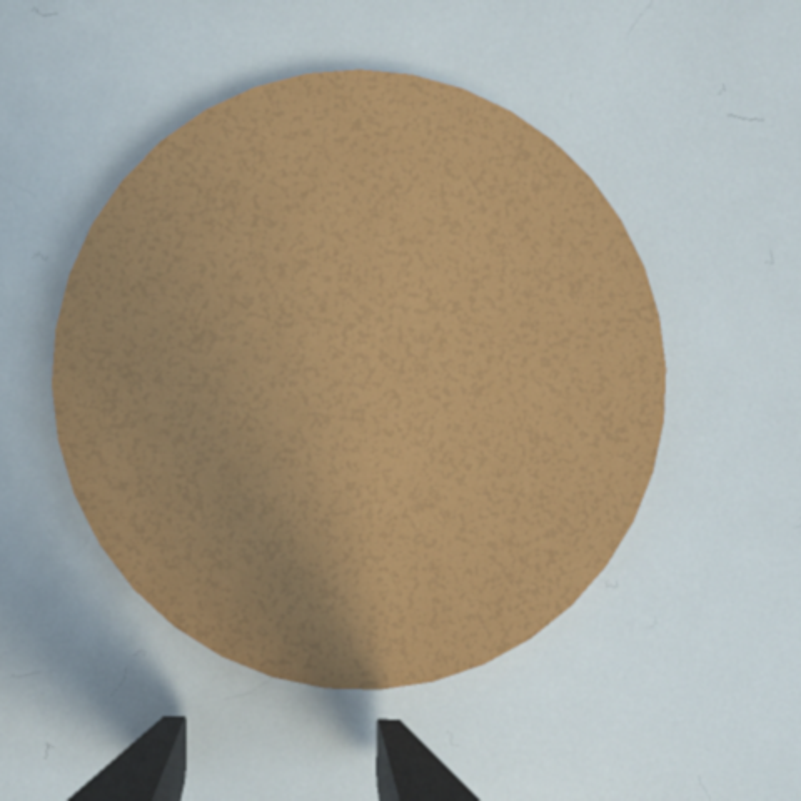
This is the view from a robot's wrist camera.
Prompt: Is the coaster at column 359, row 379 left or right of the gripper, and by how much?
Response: 0.5 inches to the right.

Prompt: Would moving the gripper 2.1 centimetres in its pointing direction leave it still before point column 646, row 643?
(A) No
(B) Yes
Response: (A)

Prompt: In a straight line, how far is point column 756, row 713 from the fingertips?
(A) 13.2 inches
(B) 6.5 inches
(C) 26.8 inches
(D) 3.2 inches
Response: (D)

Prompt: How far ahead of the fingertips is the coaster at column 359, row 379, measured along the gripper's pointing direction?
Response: 0.2 inches.

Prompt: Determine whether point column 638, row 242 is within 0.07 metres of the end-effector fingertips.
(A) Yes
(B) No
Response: (B)

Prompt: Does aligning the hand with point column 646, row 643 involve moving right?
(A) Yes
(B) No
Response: (A)

